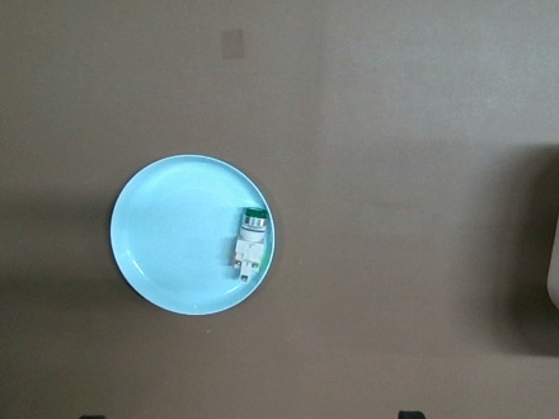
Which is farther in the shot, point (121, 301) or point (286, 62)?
point (121, 301)

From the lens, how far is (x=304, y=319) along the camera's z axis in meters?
0.59

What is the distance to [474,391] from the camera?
0.60 meters

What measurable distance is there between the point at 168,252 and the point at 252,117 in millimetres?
182

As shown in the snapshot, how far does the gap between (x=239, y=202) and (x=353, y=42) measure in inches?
8.41

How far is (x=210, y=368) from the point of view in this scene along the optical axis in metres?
0.60

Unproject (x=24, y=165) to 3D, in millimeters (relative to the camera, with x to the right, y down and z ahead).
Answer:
(-288, -49, 561)

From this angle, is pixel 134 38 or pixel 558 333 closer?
pixel 134 38

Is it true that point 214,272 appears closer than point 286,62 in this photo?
No

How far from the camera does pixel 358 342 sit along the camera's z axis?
1.946 ft

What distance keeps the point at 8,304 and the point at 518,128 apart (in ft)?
2.07

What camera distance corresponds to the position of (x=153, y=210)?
0.56m

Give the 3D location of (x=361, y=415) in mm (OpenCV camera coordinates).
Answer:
(104, 263, 609)

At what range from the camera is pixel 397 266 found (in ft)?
1.89

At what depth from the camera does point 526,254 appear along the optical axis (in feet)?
1.88

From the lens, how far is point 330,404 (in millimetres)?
607

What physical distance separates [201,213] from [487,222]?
33.1 cm

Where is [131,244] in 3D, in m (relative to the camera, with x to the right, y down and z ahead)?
(-0.171, 0.041, 0.570)

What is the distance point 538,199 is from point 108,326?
529 mm

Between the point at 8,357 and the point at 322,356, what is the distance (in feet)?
1.27

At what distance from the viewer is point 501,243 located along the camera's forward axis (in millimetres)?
571
